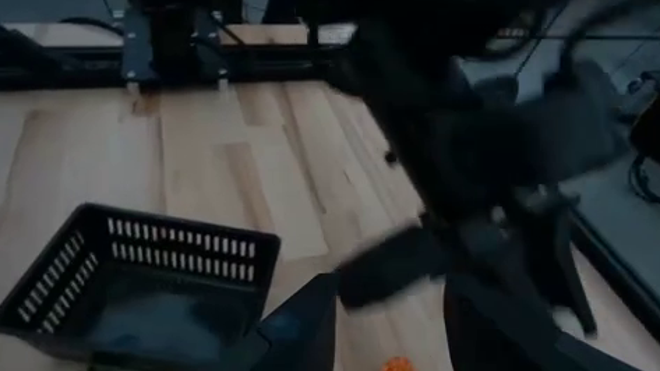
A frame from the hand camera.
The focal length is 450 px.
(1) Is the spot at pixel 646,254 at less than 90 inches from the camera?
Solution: Yep.
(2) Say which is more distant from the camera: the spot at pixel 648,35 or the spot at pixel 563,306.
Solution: The spot at pixel 648,35.
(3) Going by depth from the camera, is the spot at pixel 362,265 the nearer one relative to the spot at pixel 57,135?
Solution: Yep.
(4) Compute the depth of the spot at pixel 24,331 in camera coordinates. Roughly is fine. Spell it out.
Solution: Ten inches.
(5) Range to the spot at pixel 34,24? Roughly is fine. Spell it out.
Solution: Twenty-six inches.
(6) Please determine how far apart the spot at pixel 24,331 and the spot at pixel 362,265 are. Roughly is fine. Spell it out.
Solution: Eight inches.
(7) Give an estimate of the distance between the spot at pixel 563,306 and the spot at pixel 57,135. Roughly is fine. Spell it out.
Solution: Twenty inches.
